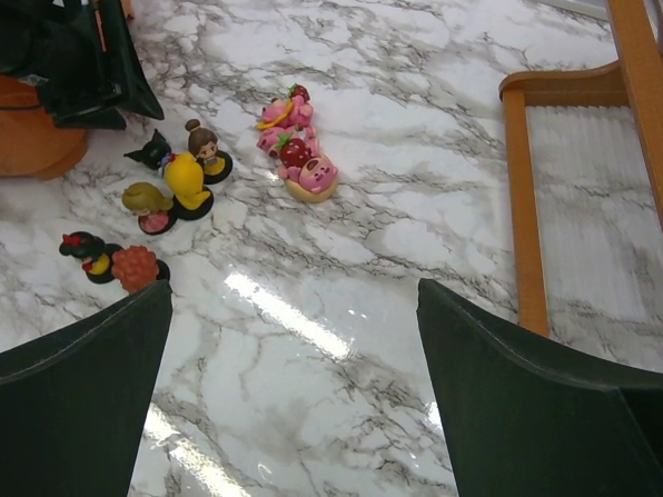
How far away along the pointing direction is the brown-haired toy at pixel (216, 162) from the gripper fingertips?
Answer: 0.286m.
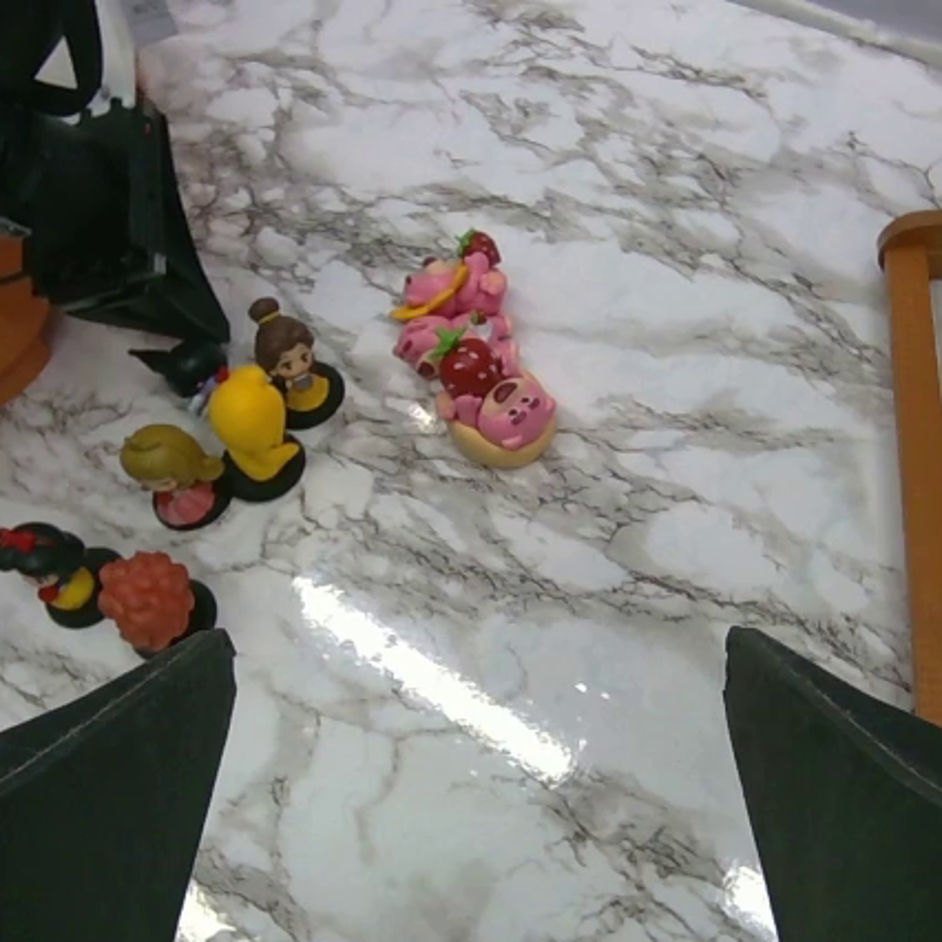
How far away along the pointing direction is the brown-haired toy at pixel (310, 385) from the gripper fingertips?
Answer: 0.286m.
